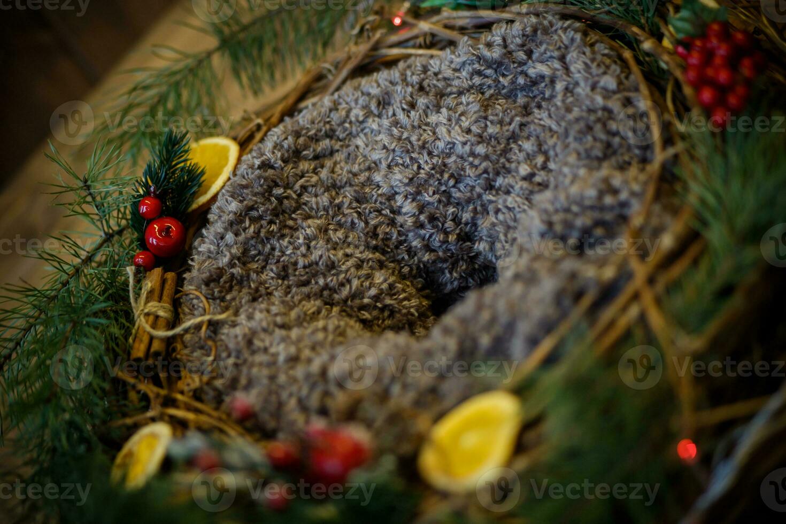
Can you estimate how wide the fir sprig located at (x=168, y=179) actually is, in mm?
47 mm

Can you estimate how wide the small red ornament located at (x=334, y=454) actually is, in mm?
34 mm

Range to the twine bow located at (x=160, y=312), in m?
0.489 m

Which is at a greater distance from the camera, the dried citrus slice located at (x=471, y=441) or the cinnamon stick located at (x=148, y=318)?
The cinnamon stick

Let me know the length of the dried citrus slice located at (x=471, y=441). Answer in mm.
68 mm

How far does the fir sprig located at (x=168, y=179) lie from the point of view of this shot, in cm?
54.1 cm

